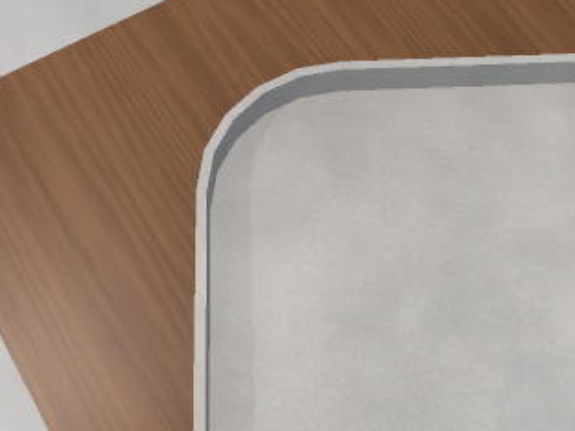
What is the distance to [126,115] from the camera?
27.0 centimetres

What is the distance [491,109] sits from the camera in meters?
0.265

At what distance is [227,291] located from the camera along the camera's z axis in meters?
0.239

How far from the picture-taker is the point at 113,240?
0.250m

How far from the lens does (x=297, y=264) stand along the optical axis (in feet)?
0.796

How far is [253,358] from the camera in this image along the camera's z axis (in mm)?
231

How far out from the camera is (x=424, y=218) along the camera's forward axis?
249 millimetres

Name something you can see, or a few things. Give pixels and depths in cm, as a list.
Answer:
- tray (550, 361): 22.9 cm

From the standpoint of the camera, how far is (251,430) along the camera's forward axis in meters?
0.222
